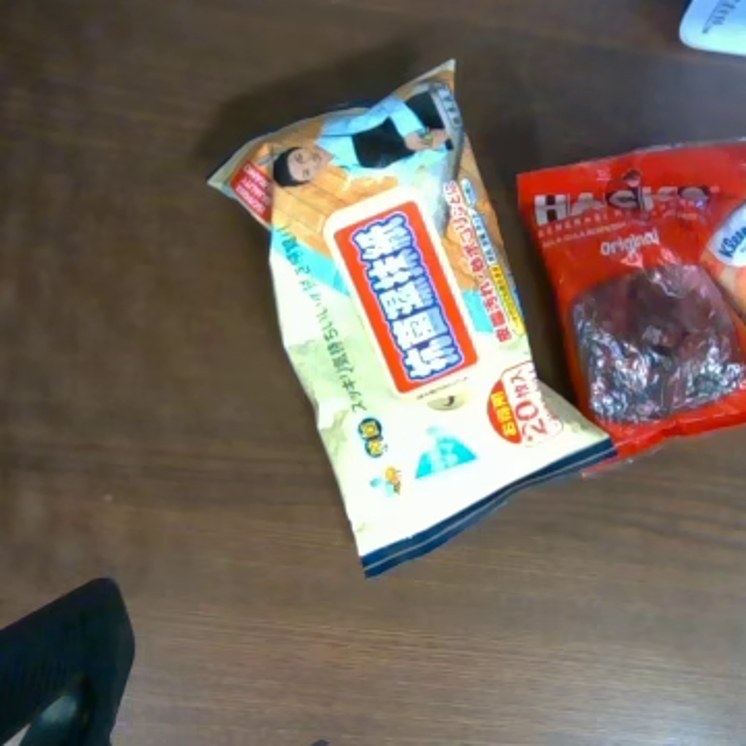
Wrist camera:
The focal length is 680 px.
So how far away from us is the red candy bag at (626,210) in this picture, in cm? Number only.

33.7

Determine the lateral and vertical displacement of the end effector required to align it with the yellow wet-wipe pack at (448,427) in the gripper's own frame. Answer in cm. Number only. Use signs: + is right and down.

(-0.8, +9.6)

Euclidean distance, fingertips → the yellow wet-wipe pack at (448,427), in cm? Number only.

23.4

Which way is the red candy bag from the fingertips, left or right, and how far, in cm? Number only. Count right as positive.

+8.1

